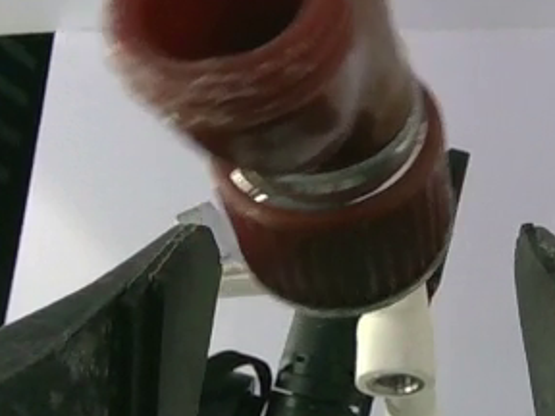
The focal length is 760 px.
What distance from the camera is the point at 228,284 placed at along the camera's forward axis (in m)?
0.45

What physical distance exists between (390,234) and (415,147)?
0.044 ft

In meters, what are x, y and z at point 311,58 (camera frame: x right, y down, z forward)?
(0.003, -0.012, 0.059)

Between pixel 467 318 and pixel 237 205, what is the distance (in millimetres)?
785

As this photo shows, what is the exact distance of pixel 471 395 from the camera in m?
0.83

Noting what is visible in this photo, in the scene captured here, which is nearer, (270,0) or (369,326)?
(270,0)

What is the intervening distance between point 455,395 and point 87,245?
47.6 cm

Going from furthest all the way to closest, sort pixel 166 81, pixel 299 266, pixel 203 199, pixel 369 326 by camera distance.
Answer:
pixel 203 199
pixel 369 326
pixel 299 266
pixel 166 81

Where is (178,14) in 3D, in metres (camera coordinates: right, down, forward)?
(-0.008, -0.017, 0.065)

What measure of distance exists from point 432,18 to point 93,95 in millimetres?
447

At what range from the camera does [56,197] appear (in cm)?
99.7

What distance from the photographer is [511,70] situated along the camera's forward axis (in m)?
0.90

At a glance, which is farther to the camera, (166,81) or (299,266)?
(299,266)

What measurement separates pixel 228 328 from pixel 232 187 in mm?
794

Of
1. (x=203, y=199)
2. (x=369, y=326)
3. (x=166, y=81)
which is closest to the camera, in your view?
(x=166, y=81)

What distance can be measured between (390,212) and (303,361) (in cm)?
34.9

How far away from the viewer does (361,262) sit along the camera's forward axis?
10.8 centimetres

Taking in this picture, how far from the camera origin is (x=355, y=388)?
43.3 cm

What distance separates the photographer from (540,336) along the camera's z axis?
0.12 metres

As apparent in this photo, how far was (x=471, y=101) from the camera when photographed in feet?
2.96

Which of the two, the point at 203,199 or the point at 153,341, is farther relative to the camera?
the point at 203,199

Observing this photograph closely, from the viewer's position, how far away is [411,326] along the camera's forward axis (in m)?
0.41

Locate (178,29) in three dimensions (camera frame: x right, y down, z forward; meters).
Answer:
(-0.008, -0.015, 0.065)
